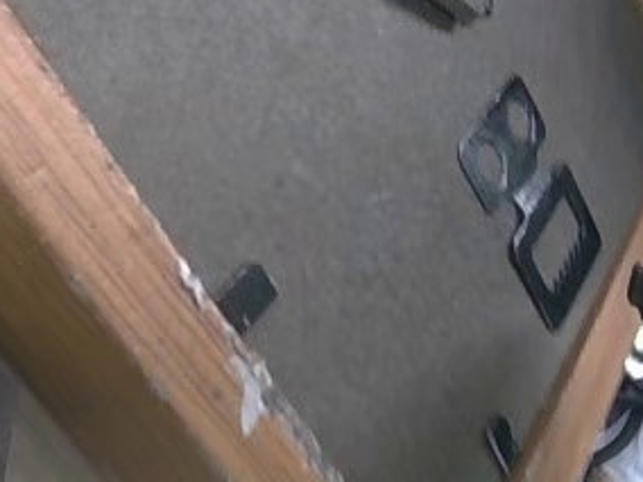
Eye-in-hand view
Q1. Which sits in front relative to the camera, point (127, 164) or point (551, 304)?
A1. Point (127, 164).

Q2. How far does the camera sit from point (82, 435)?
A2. 7.5 centimetres.

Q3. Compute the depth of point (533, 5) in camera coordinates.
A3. 14.6 centimetres.

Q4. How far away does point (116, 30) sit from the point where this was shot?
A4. 8.1 centimetres.

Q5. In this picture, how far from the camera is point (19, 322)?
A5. 7.0 centimetres.

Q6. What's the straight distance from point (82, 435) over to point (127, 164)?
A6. 2.4 centimetres.

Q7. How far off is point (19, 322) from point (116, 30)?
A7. 2.9 centimetres.

